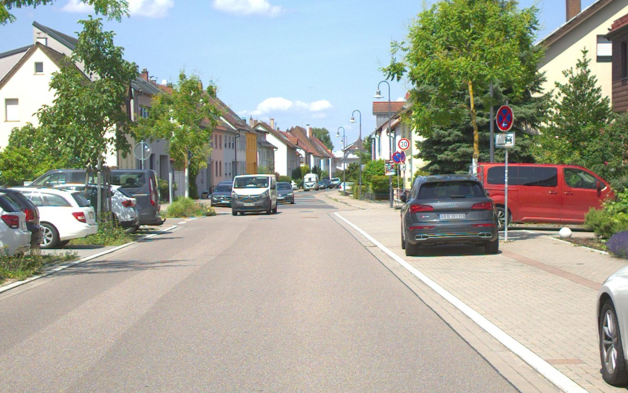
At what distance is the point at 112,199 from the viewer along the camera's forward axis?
36074mm

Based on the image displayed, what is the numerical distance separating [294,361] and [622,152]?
32307 mm

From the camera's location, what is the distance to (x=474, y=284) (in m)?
20.0

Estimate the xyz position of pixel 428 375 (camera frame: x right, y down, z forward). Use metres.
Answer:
(0.92, 1.42, 10.88)

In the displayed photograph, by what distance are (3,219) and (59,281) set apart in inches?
117

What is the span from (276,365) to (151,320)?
398 cm

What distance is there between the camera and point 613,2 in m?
66.4

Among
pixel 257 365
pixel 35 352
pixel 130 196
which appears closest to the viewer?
pixel 257 365

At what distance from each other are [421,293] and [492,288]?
3.72ft

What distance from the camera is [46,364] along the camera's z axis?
37.8 feet

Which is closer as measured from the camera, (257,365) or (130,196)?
(257,365)

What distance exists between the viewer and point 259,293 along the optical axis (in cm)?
1869

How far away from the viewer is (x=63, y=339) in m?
13.5

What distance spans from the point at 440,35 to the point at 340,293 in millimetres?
14096

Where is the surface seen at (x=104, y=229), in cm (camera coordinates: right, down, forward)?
(-500, 79, 3241)

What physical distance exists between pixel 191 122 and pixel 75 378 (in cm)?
5419

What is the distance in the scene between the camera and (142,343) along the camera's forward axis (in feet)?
42.5

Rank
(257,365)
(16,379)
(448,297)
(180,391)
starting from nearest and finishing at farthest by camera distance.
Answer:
(180,391) < (16,379) < (257,365) < (448,297)

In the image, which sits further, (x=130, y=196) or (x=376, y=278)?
(x=130, y=196)

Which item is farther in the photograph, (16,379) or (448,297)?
(448,297)

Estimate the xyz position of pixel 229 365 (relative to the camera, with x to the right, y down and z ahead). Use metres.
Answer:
(-0.70, 1.40, 11.29)

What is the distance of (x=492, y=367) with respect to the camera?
11.3m

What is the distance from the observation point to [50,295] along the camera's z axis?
746 inches
